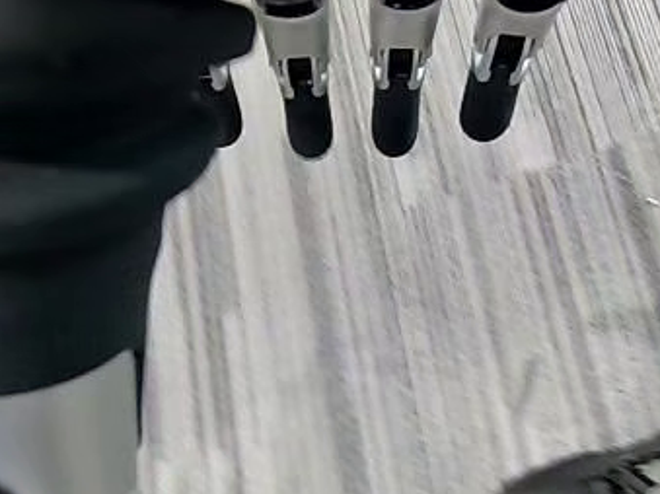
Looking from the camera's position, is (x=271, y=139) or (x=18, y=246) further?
(x=271, y=139)

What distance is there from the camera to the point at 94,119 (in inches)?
2.10

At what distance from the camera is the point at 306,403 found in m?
0.55

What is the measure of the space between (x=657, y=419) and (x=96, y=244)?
1.655 feet

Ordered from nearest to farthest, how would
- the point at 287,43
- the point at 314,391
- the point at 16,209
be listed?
the point at 16,209, the point at 287,43, the point at 314,391

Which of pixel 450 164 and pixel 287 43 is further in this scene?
pixel 450 164

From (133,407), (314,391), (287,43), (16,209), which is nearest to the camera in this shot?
(16,209)

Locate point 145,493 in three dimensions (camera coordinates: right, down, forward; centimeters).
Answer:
(-17.6, 23.5, 57.4)

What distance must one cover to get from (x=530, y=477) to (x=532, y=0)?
1.353 feet

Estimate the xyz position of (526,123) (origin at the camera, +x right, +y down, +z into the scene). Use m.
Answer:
(0.173, -0.108, 0.545)

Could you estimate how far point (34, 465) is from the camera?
0.211ft

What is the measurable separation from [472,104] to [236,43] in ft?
0.41

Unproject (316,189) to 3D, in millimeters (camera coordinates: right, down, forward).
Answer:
(-13, -55, 594)

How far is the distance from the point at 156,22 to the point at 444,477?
50.2 centimetres

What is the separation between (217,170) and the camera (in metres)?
0.63

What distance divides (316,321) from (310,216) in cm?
10.2

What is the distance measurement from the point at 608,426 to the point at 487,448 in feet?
0.31

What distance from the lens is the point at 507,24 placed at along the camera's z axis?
0.14 m

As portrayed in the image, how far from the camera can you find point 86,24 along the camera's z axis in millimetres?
50

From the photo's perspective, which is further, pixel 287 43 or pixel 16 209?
pixel 287 43

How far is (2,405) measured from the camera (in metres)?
0.06

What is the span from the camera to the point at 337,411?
537mm

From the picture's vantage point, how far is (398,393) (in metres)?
0.53
